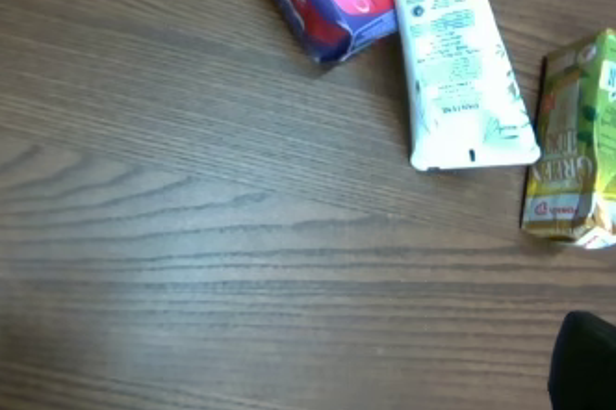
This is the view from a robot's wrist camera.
Q: In the left-right direction, how far is the packet at x=596, y=97 from the fingers in inches?
A: Right: 9.1 inches
Q: How far ahead of your fingertips is the packet at x=596, y=97, counting only the way the gripper faces in inches?
A: 10.8 inches
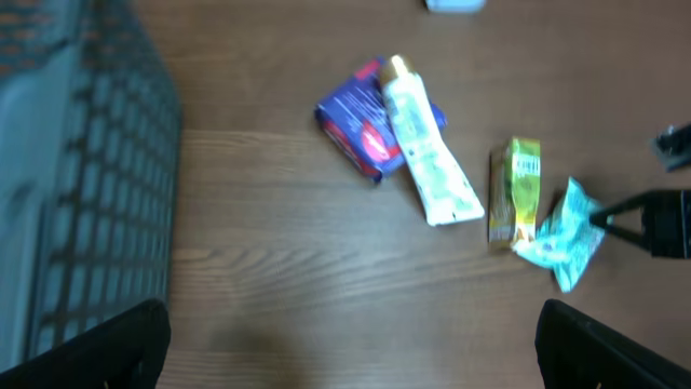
Q: In the left-right direction, how far is the packet at x=514, y=158 from the fingers in inches?
A: Right: 8.2 inches
Q: How far ahead of your fingertips is the packet at x=514, y=158, counting only the way the gripper faces in inches?
A: 13.5 inches
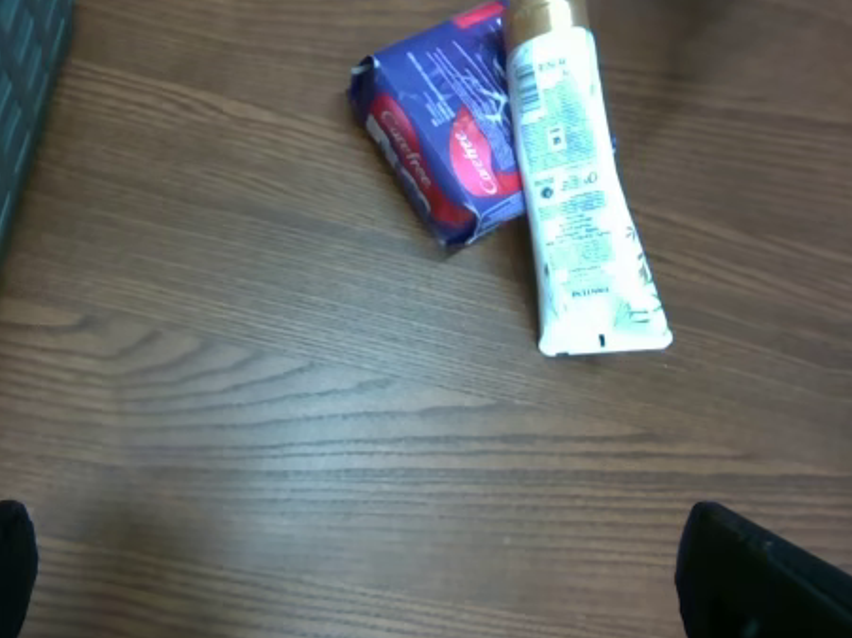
Q: In the left-right direction, how far is the barcode at x=526, y=72 from the fingers in inches?
A: Right: 4.0 inches
Q: How far ahead of your fingertips is the barcode at x=526, y=72, counting only the way the gripper faces in inches?
A: 11.9 inches
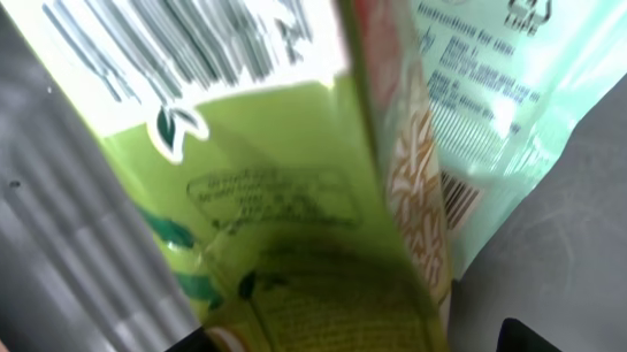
Q: In the left-right direction, how far is the packet at x=525, y=58 from the fingers in inches?
A: Right: 1.5 inches
Q: How far ahead of your fingertips is the packet at x=525, y=58, counting only the way the gripper faces in inches?
A: 0.8 inches
